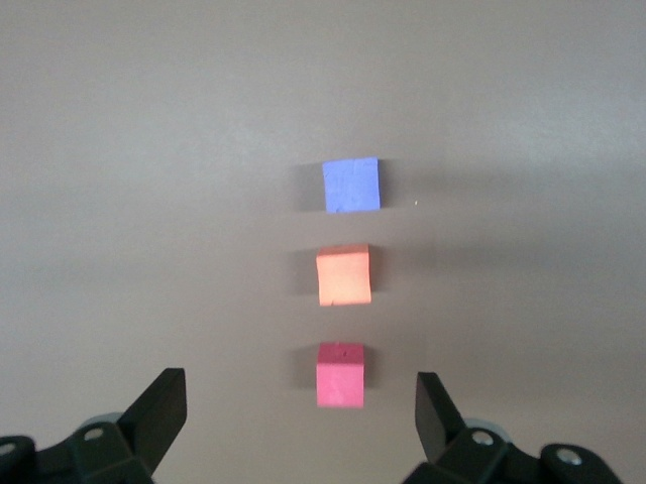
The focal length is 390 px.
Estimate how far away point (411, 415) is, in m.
0.56
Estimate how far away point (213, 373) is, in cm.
56.6
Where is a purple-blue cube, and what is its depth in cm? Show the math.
Pixel: (350, 184)
Edges: (324, 187), (378, 183)
Size in the image = sqrt((378 - 324)^2 + (187 - 183)^2) = 54 px
Actual size: about 6.1 cm
Distance from the camera = focal length * actual size / size in the image = 390 * 6.1 / 54 = 44.1 cm
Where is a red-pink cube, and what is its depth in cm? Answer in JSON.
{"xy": [340, 373], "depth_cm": 49.3}
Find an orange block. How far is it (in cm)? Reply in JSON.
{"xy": [344, 274], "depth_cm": 46.6}
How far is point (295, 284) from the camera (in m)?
0.53
